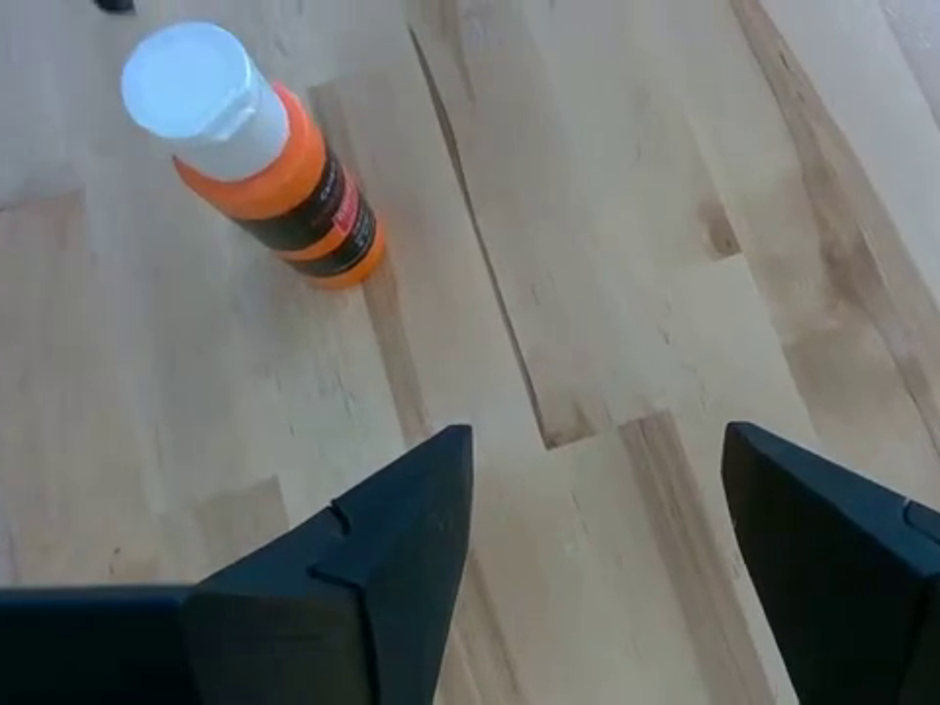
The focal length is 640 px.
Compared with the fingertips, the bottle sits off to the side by 3 inches left.
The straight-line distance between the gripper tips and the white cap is 4 inches.
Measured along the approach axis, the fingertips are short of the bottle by 2 inches.
